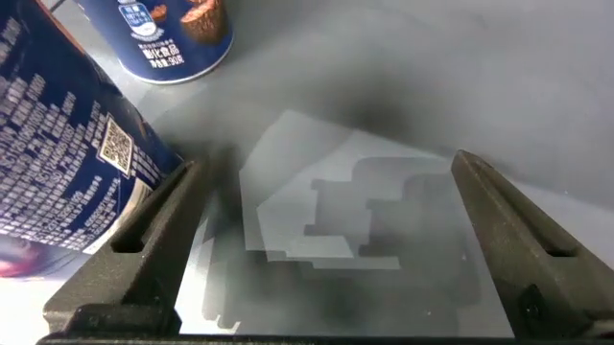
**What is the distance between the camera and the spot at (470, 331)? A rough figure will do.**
Close to 12 centimetres.

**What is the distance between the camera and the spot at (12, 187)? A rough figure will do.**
Close to 6 centimetres.

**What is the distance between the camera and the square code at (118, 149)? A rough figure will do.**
Close to 8 centimetres.

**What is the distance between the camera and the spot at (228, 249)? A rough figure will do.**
Close to 13 centimetres.

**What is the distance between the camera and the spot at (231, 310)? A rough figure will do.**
Close to 12 centimetres.

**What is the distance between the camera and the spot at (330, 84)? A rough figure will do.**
Close to 16 centimetres.

